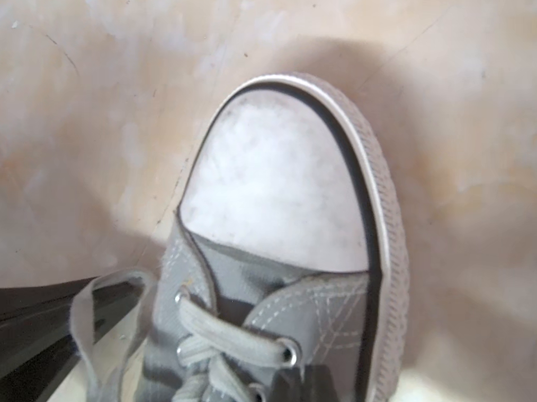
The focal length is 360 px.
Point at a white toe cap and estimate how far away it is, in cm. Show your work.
Pixel: (276, 178)
Endpoints: (200, 152), (357, 201)
Size in the image = sqrt((357 - 200)^2 + (201 - 152)^2) = 164 px
Physical size: about 5.6 cm
Depth = focal length * physical size / size in the image = 360 * 5.6 / 164 = 12.3 cm
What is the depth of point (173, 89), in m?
0.184
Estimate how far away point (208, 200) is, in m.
0.120
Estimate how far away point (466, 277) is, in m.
0.122
